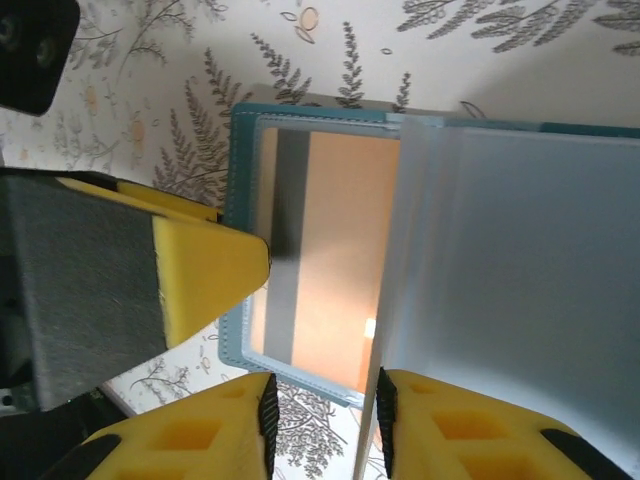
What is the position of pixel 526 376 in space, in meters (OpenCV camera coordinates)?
(0.054, 0.036, 0.103)

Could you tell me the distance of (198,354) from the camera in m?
0.211

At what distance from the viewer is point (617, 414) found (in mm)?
91

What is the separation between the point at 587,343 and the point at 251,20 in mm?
152

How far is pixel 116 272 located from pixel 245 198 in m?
0.058

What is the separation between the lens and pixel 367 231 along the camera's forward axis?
12.3cm

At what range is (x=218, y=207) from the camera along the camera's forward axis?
0.586ft

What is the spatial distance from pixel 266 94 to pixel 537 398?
134 millimetres

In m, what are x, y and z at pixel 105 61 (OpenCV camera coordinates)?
(-0.124, -0.102, 0.221)

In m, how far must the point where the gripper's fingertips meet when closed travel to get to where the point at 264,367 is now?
0.068

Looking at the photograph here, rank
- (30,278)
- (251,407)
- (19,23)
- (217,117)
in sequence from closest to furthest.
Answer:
(251,407), (30,278), (19,23), (217,117)

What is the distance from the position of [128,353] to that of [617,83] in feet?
0.434

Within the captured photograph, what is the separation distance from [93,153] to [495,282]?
251 millimetres

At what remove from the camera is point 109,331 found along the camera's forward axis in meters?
0.098

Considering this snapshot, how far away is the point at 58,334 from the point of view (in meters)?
0.095

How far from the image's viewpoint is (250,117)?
139 mm

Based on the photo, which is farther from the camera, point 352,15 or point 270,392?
point 352,15

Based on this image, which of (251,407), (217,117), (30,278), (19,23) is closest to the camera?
(251,407)

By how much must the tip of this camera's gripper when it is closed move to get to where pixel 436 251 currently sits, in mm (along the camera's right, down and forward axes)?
(32, -32, 19)

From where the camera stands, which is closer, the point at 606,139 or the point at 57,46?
the point at 606,139

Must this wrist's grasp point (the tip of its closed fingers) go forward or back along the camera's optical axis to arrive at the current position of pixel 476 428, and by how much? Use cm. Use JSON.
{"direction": "back", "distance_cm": 2.3}

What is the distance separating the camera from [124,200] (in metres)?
0.109

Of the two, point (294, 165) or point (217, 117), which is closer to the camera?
point (294, 165)

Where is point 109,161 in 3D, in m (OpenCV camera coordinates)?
(-0.131, -0.048, 0.237)

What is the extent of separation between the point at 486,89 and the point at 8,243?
12.4 cm

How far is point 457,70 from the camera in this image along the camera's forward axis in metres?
0.105

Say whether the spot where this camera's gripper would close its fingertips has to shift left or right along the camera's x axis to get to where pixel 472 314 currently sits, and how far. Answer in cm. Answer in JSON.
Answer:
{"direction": "right", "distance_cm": 4.1}
